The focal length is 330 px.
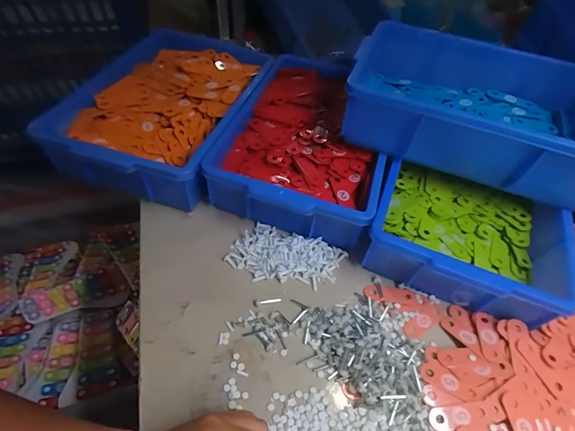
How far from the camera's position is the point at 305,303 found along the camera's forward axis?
1.452 feet

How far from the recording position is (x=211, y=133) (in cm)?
48.2

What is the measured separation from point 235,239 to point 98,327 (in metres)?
0.548

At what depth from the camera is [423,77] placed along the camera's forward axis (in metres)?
0.605

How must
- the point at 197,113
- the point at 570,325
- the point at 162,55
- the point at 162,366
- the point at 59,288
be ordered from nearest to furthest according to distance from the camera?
1. the point at 162,366
2. the point at 570,325
3. the point at 197,113
4. the point at 162,55
5. the point at 59,288

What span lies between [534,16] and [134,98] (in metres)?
0.861

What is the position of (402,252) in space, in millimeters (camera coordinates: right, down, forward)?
(141, 46, 410)

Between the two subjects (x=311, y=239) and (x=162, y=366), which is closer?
(x=162, y=366)

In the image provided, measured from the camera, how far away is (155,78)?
55.9 centimetres

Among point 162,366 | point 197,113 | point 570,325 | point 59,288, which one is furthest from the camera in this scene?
point 59,288

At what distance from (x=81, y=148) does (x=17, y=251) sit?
2.524 feet

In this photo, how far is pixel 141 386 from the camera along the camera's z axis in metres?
0.367

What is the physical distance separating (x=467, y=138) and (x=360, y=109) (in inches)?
5.55

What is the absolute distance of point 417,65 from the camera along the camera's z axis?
1.947ft

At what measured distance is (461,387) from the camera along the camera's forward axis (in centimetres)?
38.4

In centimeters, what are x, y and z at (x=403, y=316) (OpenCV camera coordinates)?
(15.3, 13.4, 44.3)

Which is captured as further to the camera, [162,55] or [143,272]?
[162,55]

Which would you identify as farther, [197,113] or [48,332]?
[48,332]

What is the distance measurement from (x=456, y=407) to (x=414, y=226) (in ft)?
0.760

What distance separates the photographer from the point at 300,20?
39.81 inches

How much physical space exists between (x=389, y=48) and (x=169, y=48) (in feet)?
1.298

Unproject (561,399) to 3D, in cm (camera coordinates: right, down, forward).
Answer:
(31.3, 21.0, 38.2)

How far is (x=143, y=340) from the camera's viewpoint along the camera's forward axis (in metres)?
0.394
